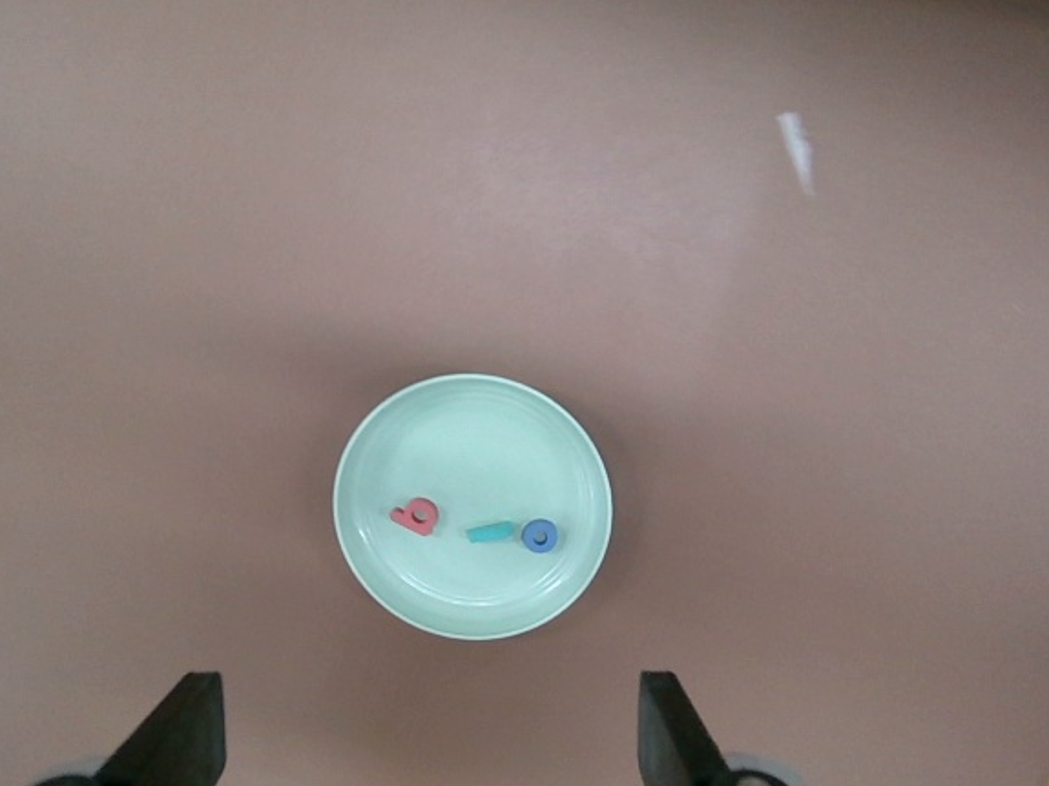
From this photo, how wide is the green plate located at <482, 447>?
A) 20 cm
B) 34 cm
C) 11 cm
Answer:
A)
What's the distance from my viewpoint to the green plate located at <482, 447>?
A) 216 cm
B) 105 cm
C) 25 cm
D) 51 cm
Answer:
D)
